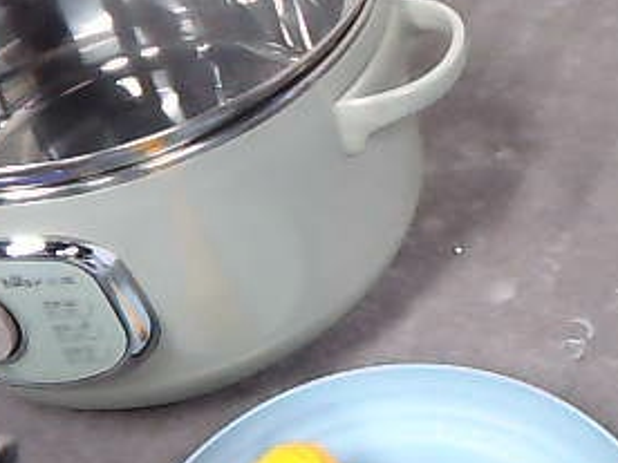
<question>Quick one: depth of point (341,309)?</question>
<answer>41.8 cm</answer>
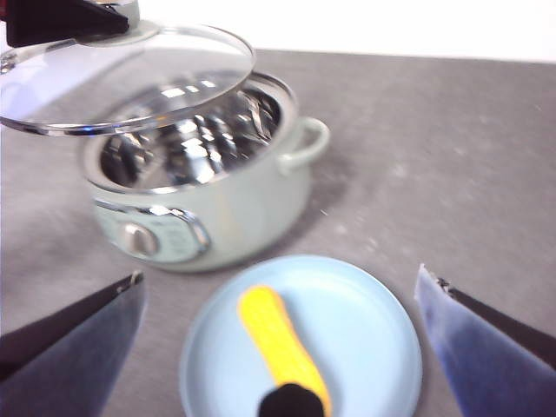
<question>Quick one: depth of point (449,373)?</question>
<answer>10.1 cm</answer>
